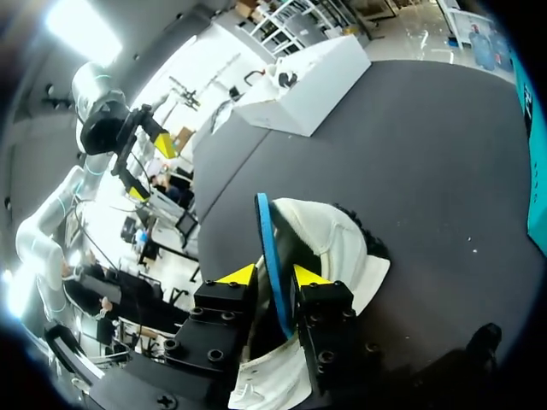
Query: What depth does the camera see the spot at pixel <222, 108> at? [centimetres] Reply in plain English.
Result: Seen from the camera, the spot at pixel <222, 108> lies at a depth of 128 centimetres.
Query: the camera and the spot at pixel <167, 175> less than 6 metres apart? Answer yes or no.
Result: Yes.
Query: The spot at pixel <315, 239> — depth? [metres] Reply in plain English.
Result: The camera sees the spot at pixel <315, 239> at a depth of 0.10 metres.
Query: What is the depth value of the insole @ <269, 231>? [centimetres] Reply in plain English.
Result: The z-distance from the camera to the insole @ <269, 231> is 10 centimetres.
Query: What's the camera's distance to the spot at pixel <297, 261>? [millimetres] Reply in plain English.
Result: The spot at pixel <297, 261> sits 113 millimetres from the camera.
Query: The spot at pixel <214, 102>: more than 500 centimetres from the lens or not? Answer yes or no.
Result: No.
